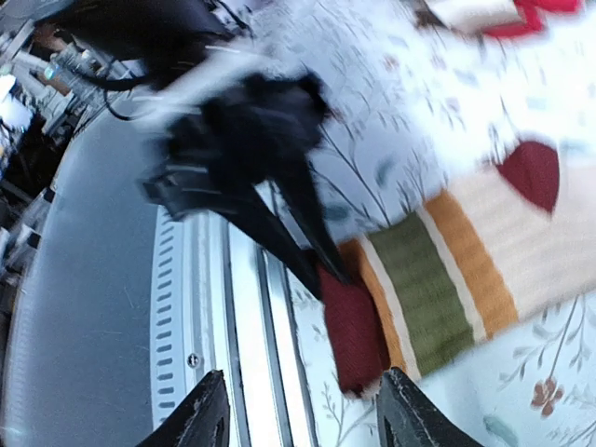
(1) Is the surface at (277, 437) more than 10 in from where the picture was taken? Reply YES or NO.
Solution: NO
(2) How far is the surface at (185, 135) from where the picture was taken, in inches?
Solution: 5.1 in
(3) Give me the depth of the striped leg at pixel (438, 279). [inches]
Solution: 5.8 in
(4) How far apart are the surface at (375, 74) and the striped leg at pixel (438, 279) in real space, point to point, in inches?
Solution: 7.8 in
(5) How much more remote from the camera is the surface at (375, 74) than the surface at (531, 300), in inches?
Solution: 5.4 in
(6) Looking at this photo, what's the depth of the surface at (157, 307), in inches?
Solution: 9.4 in
